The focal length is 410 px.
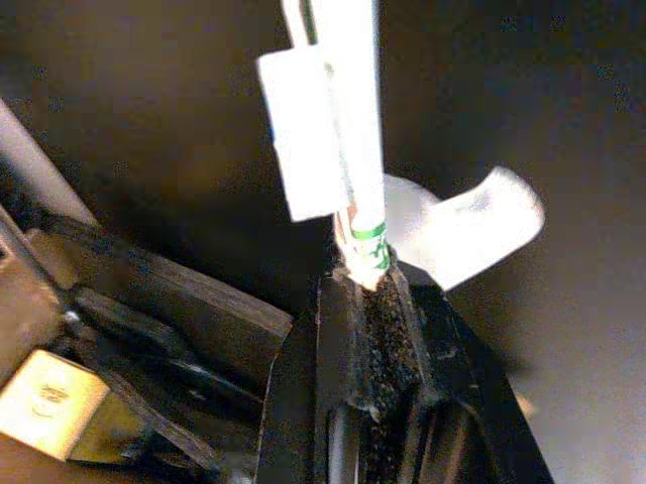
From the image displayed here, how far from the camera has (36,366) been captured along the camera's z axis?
447mm

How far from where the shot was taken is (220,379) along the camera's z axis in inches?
18.13

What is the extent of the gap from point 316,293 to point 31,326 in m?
0.49

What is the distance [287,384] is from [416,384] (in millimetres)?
21

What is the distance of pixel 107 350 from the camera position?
1.448 ft

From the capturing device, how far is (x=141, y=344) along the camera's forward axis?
0.46 m

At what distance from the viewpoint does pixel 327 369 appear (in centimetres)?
6.7

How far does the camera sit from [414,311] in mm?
74

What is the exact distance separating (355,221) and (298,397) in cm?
3.2

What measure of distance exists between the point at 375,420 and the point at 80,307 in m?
0.51

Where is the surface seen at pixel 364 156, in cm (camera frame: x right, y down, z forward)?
(0.7, -1.4, 6.9)

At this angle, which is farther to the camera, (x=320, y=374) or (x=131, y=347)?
(x=131, y=347)

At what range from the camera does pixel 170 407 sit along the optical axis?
1.207 ft

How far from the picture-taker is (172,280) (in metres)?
0.39

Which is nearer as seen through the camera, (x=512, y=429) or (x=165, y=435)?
(x=512, y=429)

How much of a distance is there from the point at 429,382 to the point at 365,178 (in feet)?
0.11

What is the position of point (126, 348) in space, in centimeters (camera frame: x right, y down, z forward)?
(-21.9, 12.4, 45.6)

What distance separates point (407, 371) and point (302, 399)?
17mm

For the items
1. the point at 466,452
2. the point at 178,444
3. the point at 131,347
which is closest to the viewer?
the point at 466,452

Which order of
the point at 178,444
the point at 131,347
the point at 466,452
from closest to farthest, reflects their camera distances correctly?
the point at 466,452, the point at 178,444, the point at 131,347

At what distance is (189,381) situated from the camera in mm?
447

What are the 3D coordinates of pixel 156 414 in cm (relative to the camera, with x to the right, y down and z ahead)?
(-14.3, 15.2, 35.0)

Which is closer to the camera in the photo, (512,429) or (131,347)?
(512,429)
